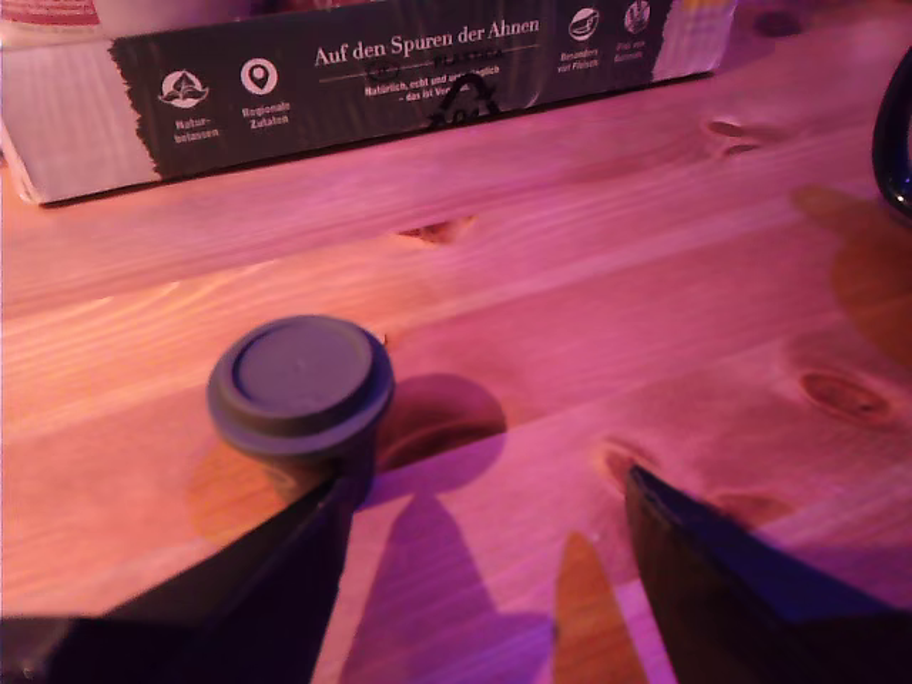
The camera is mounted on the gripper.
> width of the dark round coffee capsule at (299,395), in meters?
I'd say 0.035 meters.
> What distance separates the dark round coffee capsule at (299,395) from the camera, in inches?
About 4.8 inches from the camera.
